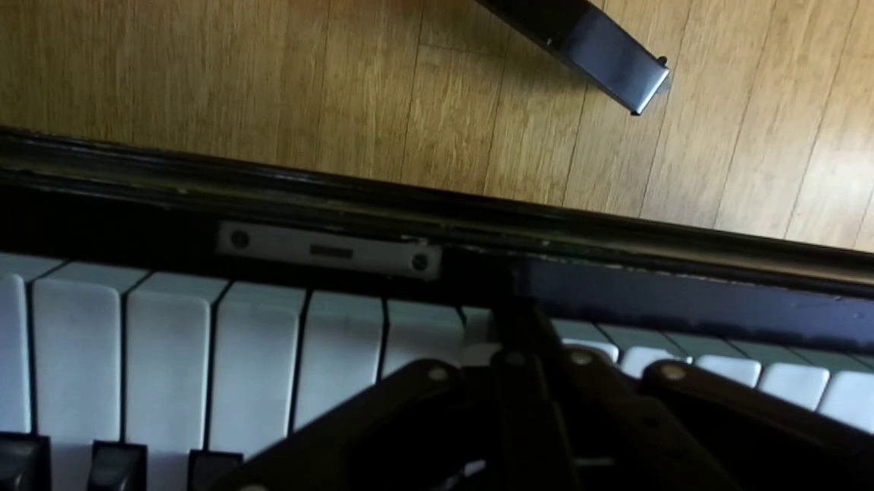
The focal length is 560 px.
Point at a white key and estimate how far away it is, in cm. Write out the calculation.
Location: (260, 309)
Opposite edges: (241, 452), (263, 286)
Size in pixels = sqrt((263 - 241)**2 + (452 - 286)**2) = 167 px
Real size ~ 5.0 cm
Depth = focal length * real size / size in pixels = 560 * 5.0 / 167 = 16.8 cm
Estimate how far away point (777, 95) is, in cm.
87.8
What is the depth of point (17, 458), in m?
0.155
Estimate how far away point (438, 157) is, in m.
0.877
